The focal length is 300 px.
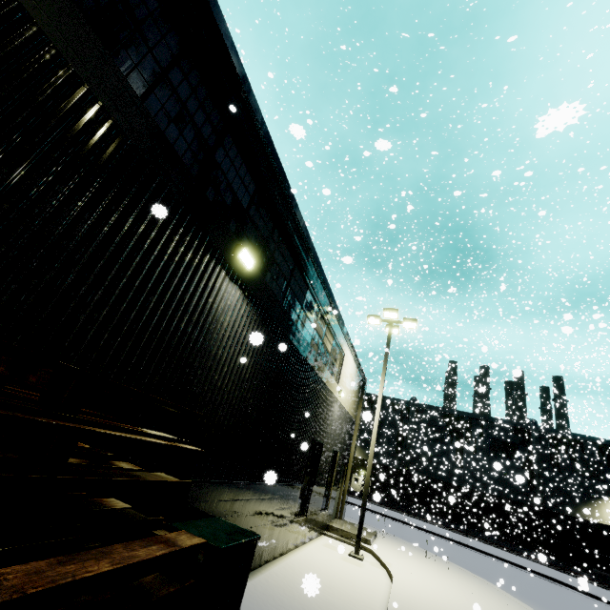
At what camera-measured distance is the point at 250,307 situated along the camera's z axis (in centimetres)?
625

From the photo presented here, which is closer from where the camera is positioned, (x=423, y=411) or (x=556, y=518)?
(x=556, y=518)

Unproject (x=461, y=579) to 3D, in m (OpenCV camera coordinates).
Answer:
(6.23, 10.89, 12.12)

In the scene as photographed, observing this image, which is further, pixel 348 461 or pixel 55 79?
pixel 348 461

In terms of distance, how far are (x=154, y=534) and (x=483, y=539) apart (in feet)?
134

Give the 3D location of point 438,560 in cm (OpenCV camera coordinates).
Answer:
(625, 1195, 1424)

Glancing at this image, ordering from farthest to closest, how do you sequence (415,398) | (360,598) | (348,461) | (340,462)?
(415,398) > (348,461) > (340,462) > (360,598)

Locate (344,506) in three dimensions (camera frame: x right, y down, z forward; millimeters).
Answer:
(2124, 10823, 16375)

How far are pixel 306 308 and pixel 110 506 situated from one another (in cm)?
786

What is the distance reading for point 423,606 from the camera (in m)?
7.69

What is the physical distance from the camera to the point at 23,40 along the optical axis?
258 cm

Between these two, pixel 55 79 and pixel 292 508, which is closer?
pixel 55 79

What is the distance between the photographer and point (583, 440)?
43625mm

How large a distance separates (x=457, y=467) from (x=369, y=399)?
16.3 meters

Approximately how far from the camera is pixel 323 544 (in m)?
11.8

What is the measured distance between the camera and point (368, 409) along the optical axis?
5447 cm

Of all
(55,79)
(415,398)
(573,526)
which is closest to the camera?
(55,79)

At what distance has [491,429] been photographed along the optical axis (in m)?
47.8

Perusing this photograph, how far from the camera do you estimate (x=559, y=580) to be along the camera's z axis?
19.3m

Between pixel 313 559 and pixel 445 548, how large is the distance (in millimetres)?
16334

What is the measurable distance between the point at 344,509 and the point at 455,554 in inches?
359

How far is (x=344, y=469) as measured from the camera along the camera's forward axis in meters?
17.0

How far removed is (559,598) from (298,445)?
1777 centimetres
